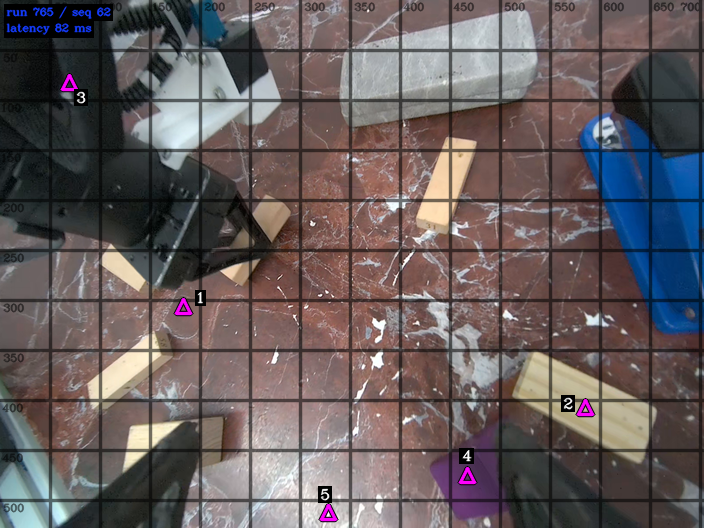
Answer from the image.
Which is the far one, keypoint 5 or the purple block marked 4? Keypoint 5
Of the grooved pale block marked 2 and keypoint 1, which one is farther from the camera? Keypoint 1
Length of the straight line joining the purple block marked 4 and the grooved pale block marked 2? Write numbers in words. Eight centimetres
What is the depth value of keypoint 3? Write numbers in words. Nine centimetres
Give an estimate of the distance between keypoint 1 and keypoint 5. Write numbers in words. Twenty centimetres
